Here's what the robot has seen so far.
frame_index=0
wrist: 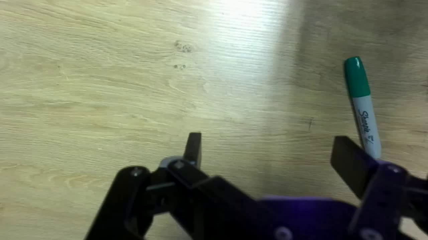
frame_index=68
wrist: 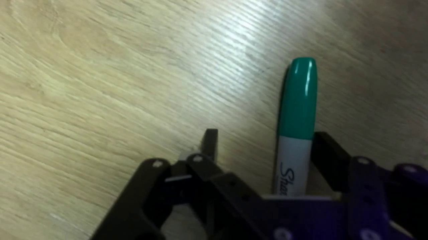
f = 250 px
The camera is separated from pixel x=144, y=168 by 11 centimetres.
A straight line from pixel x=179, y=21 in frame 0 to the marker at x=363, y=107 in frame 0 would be 26 centimetres long.
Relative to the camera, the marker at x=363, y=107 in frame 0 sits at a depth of 31 centimetres.
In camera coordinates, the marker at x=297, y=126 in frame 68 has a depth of 15 centimetres.
